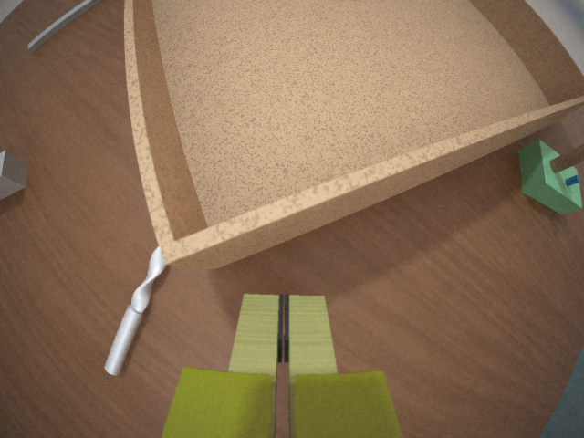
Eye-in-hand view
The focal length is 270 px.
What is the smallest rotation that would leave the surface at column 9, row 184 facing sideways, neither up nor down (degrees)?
1 degree
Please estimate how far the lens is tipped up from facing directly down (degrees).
13 degrees
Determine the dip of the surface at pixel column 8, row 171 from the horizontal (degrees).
90 degrees
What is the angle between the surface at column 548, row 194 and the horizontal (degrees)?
90 degrees
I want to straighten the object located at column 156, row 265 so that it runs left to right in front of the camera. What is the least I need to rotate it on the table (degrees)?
63 degrees
